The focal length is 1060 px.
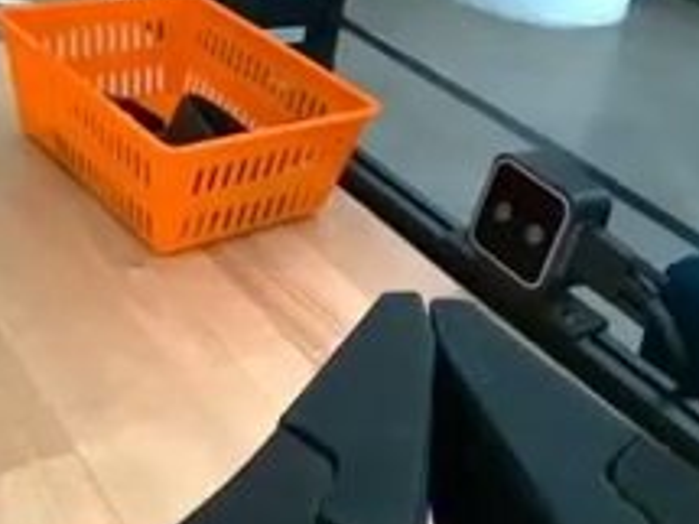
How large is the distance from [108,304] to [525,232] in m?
0.168

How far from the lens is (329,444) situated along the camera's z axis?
73 mm

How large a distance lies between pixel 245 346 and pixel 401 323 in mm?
312

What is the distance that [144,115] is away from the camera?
49.3cm

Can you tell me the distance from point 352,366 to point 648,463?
26 mm

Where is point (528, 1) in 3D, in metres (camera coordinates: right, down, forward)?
(0.449, -0.659, 2.627)

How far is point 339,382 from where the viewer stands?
0.277 ft

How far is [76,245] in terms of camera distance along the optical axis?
17.51 inches

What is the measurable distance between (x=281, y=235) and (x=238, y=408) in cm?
11.7

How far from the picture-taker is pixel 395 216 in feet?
1.624

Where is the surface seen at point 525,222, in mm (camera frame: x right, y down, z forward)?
(70, -16, 428)

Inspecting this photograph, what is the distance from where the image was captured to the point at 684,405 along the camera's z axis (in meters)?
0.411

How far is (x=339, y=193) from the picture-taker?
51.1 centimetres

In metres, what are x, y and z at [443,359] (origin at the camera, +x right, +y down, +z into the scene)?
(0.008, 0.008, 0.091)

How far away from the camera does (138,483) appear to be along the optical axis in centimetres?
34.0

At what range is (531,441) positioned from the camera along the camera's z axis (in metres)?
0.076
